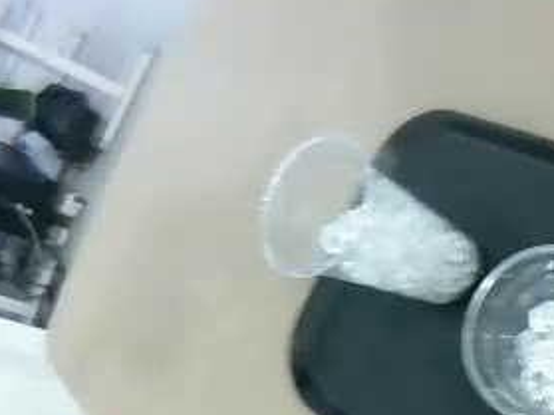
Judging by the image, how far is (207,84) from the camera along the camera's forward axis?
89.5 centimetres

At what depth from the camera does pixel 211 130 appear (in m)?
0.859

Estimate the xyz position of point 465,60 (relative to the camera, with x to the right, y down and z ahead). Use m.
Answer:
(0.161, -0.128, 0.601)

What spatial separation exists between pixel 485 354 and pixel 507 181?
0.670ft

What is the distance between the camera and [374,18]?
0.713 metres

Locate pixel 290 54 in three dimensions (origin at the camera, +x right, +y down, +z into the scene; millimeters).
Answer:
(15, -173, 807)

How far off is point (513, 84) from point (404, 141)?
0.358 feet

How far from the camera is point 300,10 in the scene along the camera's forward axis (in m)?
0.817

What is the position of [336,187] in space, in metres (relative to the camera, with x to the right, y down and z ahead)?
(0.038, -0.013, 0.459)

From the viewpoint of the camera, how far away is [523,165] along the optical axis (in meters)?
0.519

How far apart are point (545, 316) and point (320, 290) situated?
290 millimetres

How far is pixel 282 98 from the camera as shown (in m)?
0.792

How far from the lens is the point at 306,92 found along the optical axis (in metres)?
0.763

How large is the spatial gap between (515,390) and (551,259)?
0.230 ft

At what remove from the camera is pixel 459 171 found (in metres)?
0.559

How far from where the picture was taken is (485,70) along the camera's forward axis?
22.81 inches

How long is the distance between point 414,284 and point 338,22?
15.19 inches
